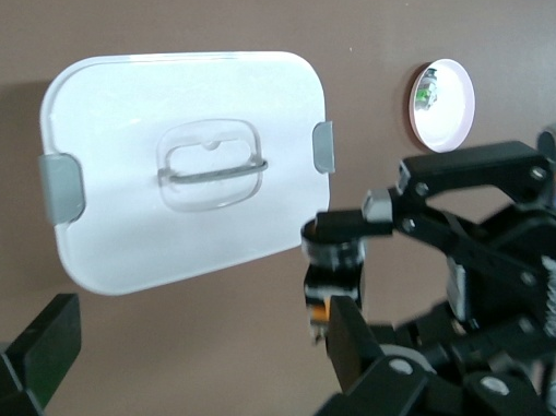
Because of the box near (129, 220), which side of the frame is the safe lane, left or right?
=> right
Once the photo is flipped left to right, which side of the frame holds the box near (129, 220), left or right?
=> right
